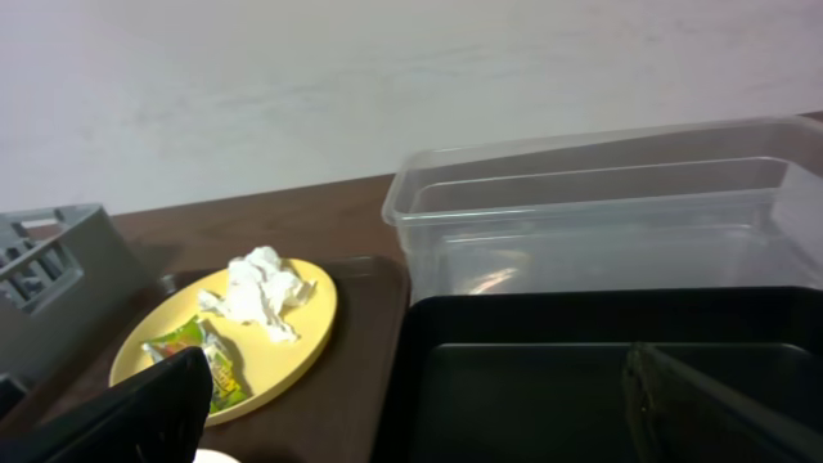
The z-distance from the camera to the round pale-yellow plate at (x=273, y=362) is 329 mm.
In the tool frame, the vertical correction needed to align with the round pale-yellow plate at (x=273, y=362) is 161 mm down.
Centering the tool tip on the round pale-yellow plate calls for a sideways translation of 108 mm to the left.
